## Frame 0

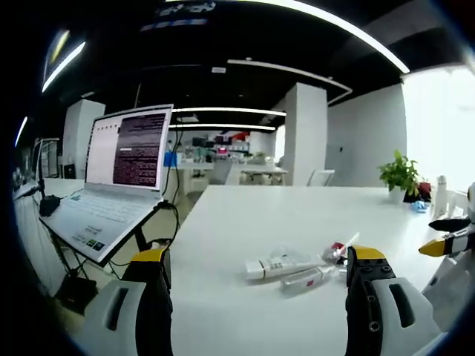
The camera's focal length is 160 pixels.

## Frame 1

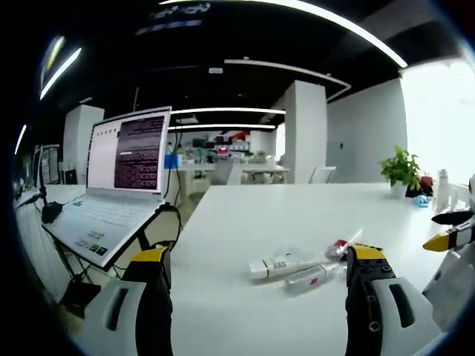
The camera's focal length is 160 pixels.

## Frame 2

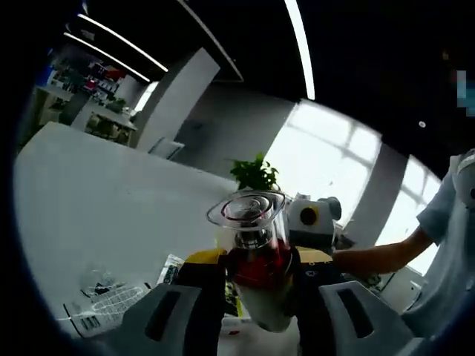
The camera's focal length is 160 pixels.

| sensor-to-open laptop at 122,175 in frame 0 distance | 31 centimeters |
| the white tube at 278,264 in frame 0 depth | 29 centimeters |
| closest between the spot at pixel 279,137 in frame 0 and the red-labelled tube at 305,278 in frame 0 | the red-labelled tube at 305,278 in frame 0 |
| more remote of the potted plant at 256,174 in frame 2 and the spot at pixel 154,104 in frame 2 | the spot at pixel 154,104 in frame 2 |
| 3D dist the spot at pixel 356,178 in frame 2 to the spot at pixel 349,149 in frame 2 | 47 centimeters |
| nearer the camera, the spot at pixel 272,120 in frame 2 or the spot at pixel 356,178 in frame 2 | the spot at pixel 356,178 in frame 2 |
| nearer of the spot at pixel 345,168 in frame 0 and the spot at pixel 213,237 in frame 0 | the spot at pixel 213,237 in frame 0 |
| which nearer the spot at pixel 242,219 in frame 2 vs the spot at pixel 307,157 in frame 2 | the spot at pixel 242,219 in frame 2 |
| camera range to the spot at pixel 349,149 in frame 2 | 217 centimeters |
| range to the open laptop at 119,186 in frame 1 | 31 centimeters |
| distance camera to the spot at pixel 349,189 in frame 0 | 120 centimeters |
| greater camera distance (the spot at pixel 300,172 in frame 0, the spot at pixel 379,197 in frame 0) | the spot at pixel 300,172 in frame 0 |
